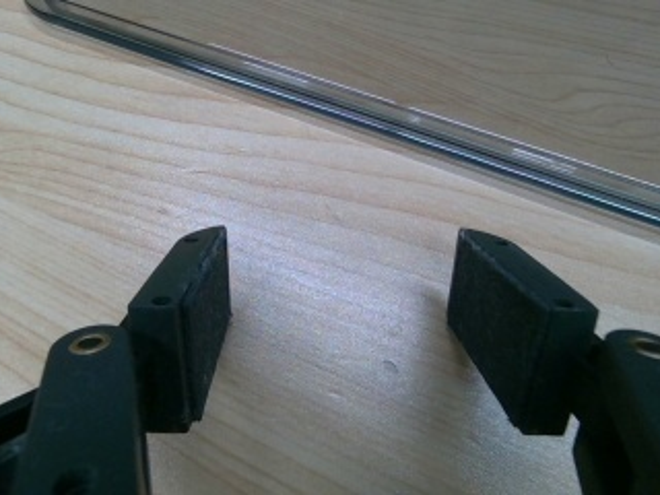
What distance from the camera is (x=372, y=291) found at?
0.361ft

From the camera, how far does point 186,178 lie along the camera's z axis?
0.124 meters

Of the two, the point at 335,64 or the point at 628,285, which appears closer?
the point at 628,285

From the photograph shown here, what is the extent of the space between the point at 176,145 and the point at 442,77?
87 millimetres

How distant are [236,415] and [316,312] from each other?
2.9 cm

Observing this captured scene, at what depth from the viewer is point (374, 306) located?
0.108 meters

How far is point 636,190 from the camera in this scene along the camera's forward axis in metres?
0.129

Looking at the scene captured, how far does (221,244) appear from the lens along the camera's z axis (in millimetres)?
86

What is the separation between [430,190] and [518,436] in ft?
0.209

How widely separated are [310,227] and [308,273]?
1.3 cm

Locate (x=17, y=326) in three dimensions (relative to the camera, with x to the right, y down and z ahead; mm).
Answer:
(-73, 19, 100)

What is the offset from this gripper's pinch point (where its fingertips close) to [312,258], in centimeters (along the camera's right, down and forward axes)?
(-0.7, -0.4, 0.1)

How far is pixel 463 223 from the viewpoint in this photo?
12.0cm

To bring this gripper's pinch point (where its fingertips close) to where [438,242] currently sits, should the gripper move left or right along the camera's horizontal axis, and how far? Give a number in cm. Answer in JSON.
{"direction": "right", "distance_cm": 2.5}

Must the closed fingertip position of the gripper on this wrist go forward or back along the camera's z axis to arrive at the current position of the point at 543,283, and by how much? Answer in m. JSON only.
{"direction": "back", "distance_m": 0.040}

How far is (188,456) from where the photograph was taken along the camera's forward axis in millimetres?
90

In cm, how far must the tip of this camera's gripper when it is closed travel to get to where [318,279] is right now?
0.6

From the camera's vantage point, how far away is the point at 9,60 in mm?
145

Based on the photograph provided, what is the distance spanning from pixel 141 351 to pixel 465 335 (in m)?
0.068

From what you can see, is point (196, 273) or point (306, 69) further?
point (306, 69)

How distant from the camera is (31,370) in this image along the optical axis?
0.096 metres

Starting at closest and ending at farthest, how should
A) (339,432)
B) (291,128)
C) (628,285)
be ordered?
(339,432) → (628,285) → (291,128)

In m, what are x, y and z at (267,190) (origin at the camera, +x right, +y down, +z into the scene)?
(-0.018, -0.016, 0.123)

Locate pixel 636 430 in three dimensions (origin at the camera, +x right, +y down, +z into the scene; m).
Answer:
(0.035, 0.021, 0.053)

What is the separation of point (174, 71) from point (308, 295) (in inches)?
3.60

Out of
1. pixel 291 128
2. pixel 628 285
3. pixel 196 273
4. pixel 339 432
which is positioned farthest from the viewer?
pixel 291 128

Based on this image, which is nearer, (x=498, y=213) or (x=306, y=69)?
(x=498, y=213)
